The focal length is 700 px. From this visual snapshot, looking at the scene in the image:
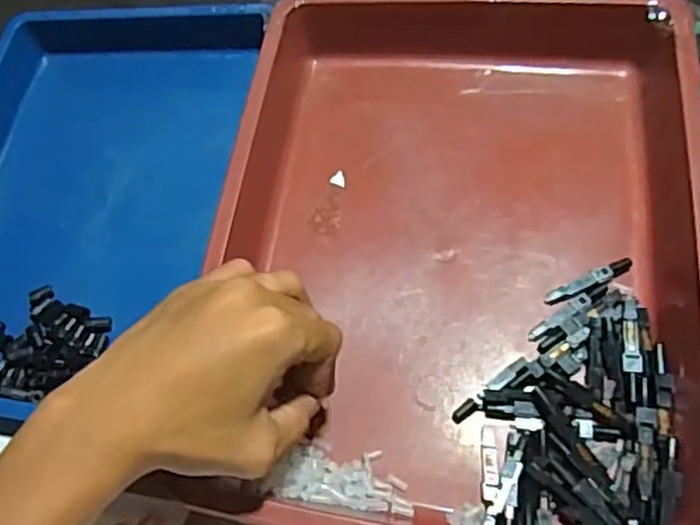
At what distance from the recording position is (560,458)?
381mm

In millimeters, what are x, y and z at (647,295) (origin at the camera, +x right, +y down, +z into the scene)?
(164, 17, 420)

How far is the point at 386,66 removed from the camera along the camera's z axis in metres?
0.509

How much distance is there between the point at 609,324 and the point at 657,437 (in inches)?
2.47

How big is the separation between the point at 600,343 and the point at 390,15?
0.263 m

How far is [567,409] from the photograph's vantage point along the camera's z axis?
398 millimetres

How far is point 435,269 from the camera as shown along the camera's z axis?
445 mm

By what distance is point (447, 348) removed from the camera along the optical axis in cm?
42.1

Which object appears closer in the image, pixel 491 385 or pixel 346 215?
pixel 491 385

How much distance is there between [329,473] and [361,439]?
0.090 feet

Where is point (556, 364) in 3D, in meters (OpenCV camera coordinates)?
(0.111, 0.055, 0.405)

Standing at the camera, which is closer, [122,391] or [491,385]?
[122,391]

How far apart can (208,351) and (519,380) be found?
0.188 metres

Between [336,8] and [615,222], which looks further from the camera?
[336,8]

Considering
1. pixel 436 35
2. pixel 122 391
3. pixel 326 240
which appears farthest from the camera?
pixel 436 35

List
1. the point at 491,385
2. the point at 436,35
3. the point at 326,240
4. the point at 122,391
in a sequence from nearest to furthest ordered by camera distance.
the point at 122,391, the point at 491,385, the point at 326,240, the point at 436,35

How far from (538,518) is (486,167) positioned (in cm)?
21.6

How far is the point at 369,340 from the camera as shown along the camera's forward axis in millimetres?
426

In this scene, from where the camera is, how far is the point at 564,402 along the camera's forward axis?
0.398 meters

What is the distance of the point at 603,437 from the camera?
0.391 m

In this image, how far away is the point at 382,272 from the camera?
0.447 m

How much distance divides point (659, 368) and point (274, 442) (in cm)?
20.9

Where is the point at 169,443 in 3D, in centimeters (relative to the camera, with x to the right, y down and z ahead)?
(-7.4, 7.3, 28.4)
